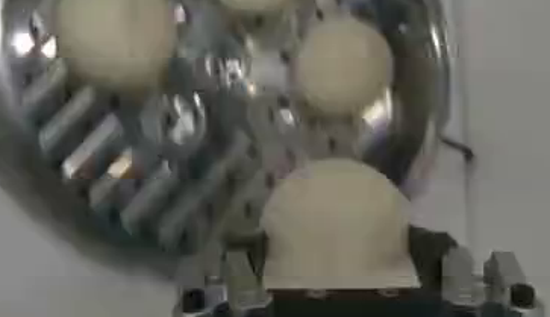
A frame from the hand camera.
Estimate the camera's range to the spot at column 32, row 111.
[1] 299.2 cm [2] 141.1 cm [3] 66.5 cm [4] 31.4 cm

4

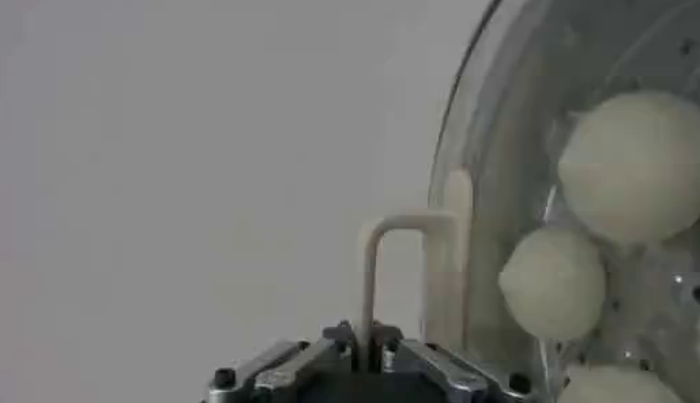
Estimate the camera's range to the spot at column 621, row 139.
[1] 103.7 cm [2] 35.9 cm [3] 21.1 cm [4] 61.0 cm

3

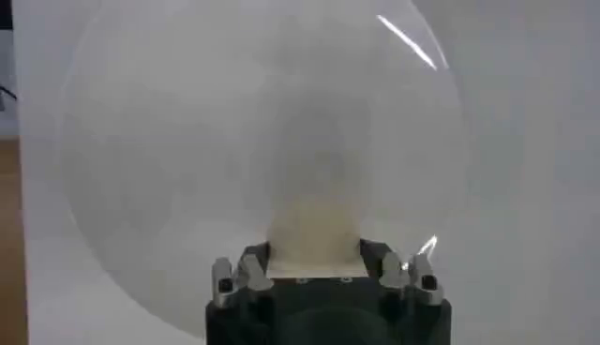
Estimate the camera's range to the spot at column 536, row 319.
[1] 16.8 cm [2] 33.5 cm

2

